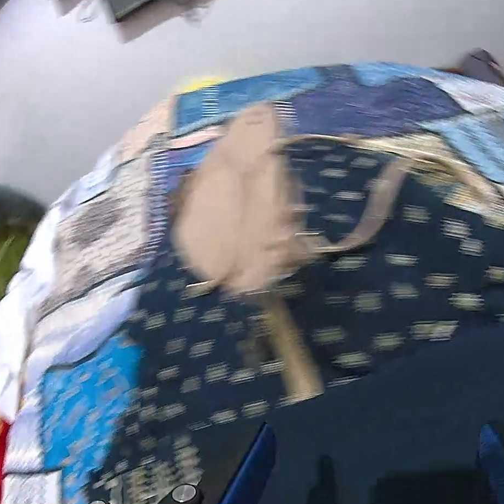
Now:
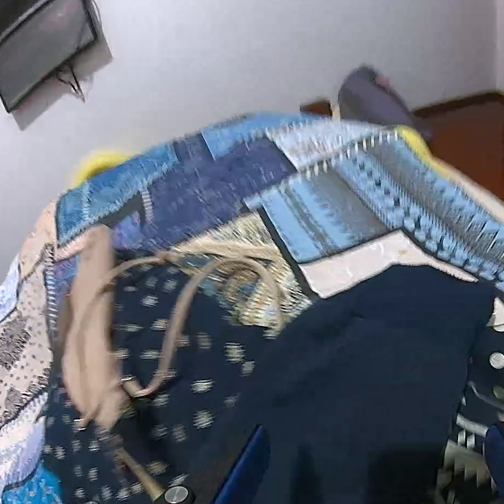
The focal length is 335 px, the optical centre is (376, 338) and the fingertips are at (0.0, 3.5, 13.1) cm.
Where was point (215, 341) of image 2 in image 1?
[431, 216]
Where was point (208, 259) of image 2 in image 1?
[395, 156]
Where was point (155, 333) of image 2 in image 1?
[340, 201]
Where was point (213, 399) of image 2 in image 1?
[416, 274]
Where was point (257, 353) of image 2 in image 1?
[481, 235]
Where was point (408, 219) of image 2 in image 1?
out of view
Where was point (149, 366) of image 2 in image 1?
[336, 228]
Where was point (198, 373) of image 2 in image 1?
[396, 246]
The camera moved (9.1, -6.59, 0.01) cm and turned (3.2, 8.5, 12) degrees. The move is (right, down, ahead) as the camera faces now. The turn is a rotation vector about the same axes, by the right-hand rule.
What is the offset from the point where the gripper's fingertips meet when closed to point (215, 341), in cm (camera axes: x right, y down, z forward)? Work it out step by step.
In image 1: (431, 216)
Lens distortion: too large to triangulate
Depth by eye ≈ 19.3 cm
Right of the camera ≈ -10.1 cm
Down from the camera ≈ 0.2 cm
From the fingertips = (right, down, depth) − fingertips = (-10.1, 0.2, 19.3) − (0.0, 3.5, 13.1) = (-10.1, -3.3, 6.2) cm
If I closed now, would that point be between the fingertips? no
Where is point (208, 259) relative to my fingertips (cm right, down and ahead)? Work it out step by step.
In image 1: (395, 156)
Lens distortion: too large to triangulate
Depth by eye ≈ 25.8 cm
Right of the camera ≈ -14.6 cm
Down from the camera ≈ -6.8 cm
From the fingertips = (right, down, depth) − fingertips = (-14.6, -6.8, 25.8) − (0.0, 3.5, 13.1) = (-14.6, -10.3, 12.7) cm
If I closed now, would that point be between the fingertips? no
